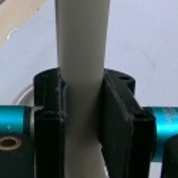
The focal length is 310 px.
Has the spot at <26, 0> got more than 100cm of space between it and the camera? nope
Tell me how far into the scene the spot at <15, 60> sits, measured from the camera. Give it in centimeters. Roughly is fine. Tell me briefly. The camera is separated from the spot at <15, 60> by 42cm.
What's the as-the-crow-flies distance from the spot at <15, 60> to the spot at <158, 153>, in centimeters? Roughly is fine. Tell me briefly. Straight-line distance, the spot at <15, 60> to the spot at <158, 153>: 36cm.
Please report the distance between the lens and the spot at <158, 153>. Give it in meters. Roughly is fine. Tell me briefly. The range from the camera to the spot at <158, 153> is 0.08m.
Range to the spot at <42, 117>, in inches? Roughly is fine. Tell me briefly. The spot at <42, 117> is at a depth of 3in.
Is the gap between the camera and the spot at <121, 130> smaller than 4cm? nope
